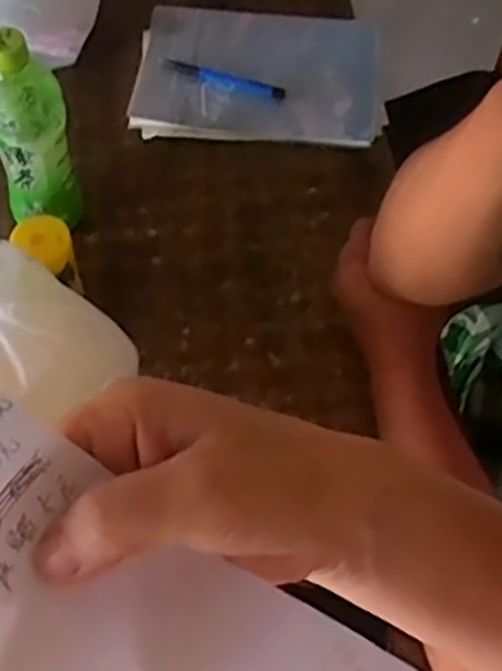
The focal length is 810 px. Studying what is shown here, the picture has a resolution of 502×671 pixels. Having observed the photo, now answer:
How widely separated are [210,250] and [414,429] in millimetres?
255

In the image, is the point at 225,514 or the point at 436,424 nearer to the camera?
the point at 225,514

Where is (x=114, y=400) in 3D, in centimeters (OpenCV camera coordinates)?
(-4.0, 1.9, 23.7)

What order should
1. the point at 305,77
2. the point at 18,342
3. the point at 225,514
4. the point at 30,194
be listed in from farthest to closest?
the point at 305,77 → the point at 30,194 → the point at 18,342 → the point at 225,514

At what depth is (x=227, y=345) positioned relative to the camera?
2.354ft

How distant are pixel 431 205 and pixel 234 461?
0.317m

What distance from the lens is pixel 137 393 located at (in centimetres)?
24.0

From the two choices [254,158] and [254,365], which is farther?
[254,158]

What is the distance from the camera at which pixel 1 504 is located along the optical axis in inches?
8.63

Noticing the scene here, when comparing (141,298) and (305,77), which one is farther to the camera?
(305,77)

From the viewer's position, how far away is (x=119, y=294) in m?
0.741

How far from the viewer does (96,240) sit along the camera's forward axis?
2.510 feet

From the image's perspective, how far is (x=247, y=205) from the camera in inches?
30.98

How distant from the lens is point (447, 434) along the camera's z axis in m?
0.633

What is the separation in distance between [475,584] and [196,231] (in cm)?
52.7

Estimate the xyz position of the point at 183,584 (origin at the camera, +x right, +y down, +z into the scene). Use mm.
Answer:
(-20, 73, 238)

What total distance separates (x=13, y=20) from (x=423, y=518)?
71.0 cm

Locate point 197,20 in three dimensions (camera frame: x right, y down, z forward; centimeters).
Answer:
(-6.1, -35.6, 90.1)

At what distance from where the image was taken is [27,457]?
0.225 m

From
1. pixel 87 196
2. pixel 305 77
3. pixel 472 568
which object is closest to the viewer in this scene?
pixel 472 568

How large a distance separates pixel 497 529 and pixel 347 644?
0.245ft

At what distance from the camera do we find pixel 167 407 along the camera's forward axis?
0.777ft

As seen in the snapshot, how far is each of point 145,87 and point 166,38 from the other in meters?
0.088
